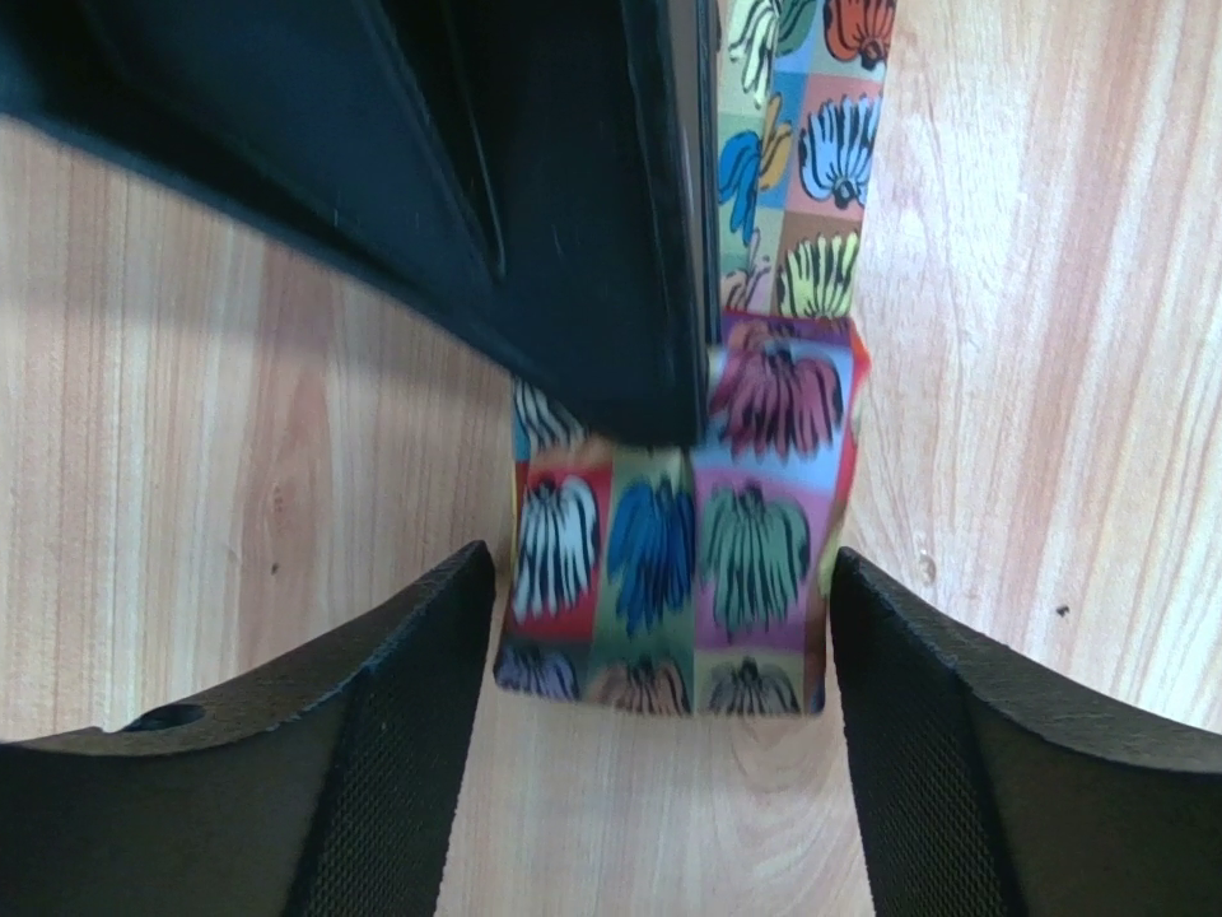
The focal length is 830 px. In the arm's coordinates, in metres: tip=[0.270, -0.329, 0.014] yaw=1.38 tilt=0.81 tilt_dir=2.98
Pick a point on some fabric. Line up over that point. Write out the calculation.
Fabric: pixel (679, 539)
Where the gripper would land: (660, 571)
Gap right in the image ≈ 0.004 m
Gap up in the image ≈ 0.010 m
Image right, in the arm's axes = (cos(yaw), sin(yaw)) = (cos(1.38), sin(1.38)) = (0.190, 0.982)
Image up, in the arm's axes = (-sin(yaw), cos(yaw)) = (-0.982, 0.190)
Move = gap right × image right + gap up × image up = 0.004 × (0.190, 0.982) + 0.010 × (-0.982, 0.190) = (-0.009, 0.006) m
New position = tip + move = (0.270, -0.329) + (-0.009, 0.006) = (0.261, -0.323) m
Distance to move = √((-0.009)² + 0.006²) = 0.011 m
Lined up before moving (within 0.02 m)? 0.011 < 0.02, so yes
